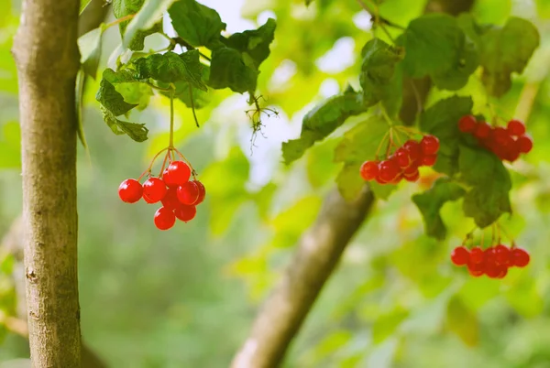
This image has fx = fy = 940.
**Question:** will need to grip the hanging bunch of red berries seen at (167, 190), how wide is it
Round it. Use a full sentence.
**Answer:** The width of the hanging bunch of red berries seen at (167, 190) is 4 cm.

**Question:** How far apart, point to point, are the hanging bunch of red berries seen at (167, 190) and the green leaf seen at (323, 123)? Round it. Use a full sentence.
**Answer:** Measured in 3D, the distance from the hanging bunch of red berries seen at (167, 190) to the green leaf seen at (323, 123) is 8 cm.

